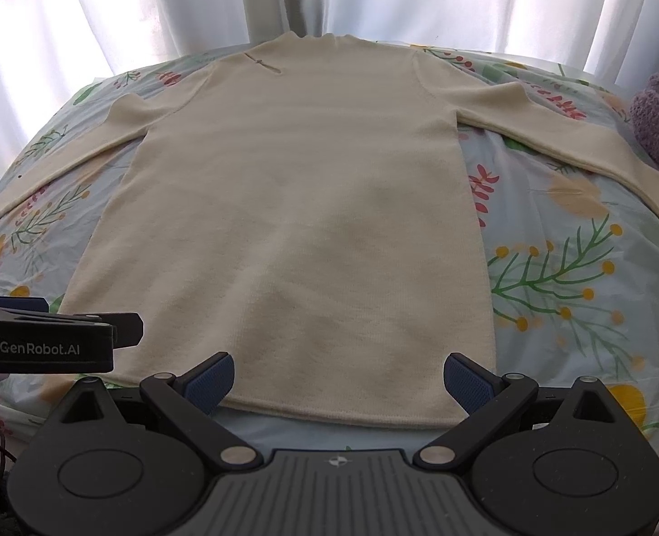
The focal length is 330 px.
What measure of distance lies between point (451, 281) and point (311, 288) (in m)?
0.101

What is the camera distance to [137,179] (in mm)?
331

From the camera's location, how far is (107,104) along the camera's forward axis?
1.581ft

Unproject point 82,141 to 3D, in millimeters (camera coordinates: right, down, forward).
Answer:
(-411, -212, 423)

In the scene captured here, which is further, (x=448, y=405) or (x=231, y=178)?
(x=231, y=178)

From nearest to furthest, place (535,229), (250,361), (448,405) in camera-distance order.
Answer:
(448,405) < (250,361) < (535,229)

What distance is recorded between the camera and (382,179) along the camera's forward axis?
29.0 centimetres

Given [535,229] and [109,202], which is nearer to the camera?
[535,229]

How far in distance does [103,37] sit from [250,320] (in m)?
0.759

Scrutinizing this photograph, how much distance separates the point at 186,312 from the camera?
0.787 ft

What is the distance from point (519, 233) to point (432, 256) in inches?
3.35

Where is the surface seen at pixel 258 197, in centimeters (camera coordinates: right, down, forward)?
(-6.4, -6.4, 29.5)

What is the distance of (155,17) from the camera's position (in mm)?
479

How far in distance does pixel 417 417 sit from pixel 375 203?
170mm

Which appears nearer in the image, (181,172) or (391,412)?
(391,412)

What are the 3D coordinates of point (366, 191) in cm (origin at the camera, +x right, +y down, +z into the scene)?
(3.2, -6.6, 28.3)

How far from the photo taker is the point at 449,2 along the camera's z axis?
1.420ft

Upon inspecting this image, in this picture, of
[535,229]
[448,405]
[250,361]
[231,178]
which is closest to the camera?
[448,405]

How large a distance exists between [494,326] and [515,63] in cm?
51.9

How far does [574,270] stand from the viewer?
0.228 meters

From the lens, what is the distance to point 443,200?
274 millimetres

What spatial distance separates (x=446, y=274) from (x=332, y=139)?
18.2 centimetres

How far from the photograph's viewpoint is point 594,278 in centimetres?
21.9
